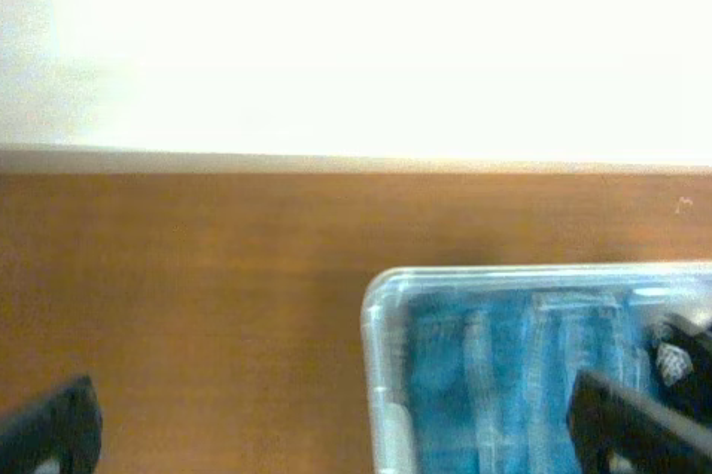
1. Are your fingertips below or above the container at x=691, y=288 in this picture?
below
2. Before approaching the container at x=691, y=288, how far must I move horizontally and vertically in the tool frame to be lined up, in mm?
right by 289 and down by 144
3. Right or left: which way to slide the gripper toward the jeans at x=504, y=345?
right
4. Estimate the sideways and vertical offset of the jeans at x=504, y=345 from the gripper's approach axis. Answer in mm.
right by 124 and down by 165
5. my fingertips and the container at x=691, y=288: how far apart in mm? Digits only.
414
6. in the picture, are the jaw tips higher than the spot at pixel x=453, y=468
yes
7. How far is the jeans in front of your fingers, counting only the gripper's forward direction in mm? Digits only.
215
